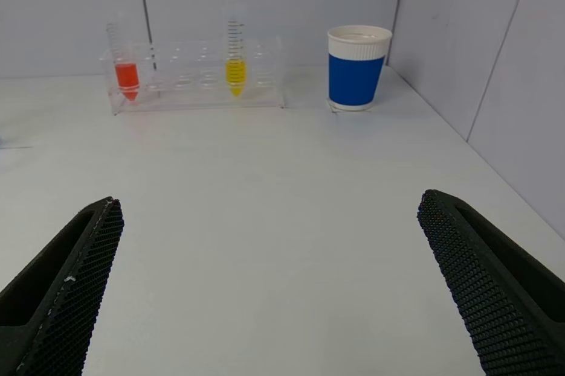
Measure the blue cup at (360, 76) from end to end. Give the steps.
Physical size ≈ 10.7 cm
Edge pixels: (360, 25), (360, 110)
Apparent size = 110 - 25 = 85 px
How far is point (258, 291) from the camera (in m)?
0.279
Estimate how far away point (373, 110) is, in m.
0.517
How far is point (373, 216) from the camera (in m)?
0.342
